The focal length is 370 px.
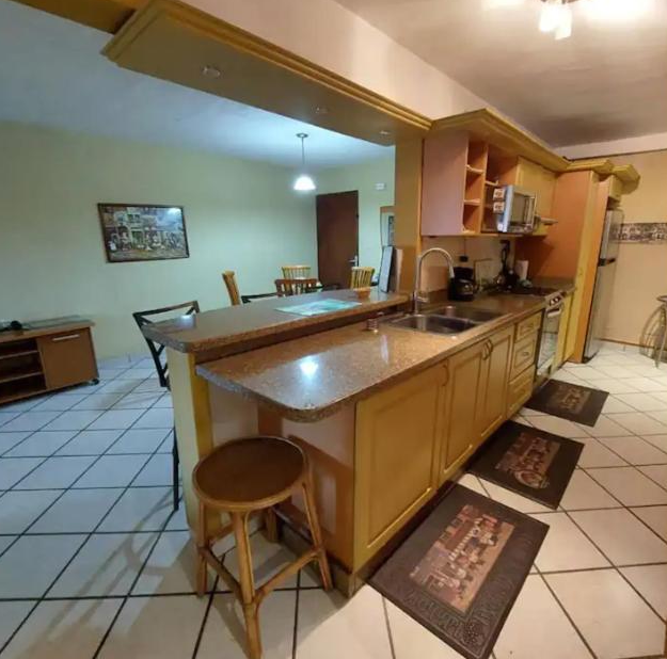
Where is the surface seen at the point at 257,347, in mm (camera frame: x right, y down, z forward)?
(-334, 78, 1651)

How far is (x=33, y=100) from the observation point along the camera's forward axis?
111 inches

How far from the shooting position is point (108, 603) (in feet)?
4.75

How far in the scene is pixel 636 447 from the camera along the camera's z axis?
2.37 m

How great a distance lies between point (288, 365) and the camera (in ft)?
4.76

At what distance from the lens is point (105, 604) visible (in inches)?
56.9

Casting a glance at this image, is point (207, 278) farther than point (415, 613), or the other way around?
point (207, 278)

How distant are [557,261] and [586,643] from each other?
3078 millimetres

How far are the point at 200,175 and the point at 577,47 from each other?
393cm

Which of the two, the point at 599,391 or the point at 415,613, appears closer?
the point at 415,613

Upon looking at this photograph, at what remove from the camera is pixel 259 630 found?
133 cm

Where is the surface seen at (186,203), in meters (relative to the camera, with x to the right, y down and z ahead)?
(-1.76, -1.51, 4.47)

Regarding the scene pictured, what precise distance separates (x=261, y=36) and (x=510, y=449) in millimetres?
2549

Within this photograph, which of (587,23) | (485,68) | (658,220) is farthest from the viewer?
(485,68)

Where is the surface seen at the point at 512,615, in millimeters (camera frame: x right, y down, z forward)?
(665, 1063, 1389)

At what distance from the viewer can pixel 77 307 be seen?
3815 mm

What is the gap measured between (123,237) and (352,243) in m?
3.06

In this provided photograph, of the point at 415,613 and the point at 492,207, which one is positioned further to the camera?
the point at 492,207

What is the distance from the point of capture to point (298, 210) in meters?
5.81

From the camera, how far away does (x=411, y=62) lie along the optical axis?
82.8 inches

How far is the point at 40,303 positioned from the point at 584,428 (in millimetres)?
4759

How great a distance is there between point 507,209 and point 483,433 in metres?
1.46

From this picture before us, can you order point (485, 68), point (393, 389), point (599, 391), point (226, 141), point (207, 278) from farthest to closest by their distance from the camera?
point (207, 278), point (226, 141), point (599, 391), point (485, 68), point (393, 389)
